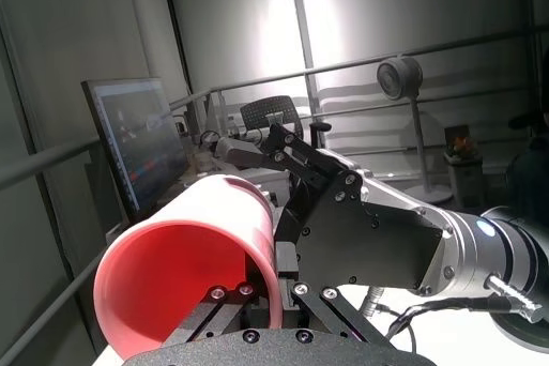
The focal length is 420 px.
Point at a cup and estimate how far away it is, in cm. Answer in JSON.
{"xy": [187, 255], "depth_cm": 21.2}
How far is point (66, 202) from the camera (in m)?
1.46
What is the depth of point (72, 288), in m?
1.09
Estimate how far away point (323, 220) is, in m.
0.23
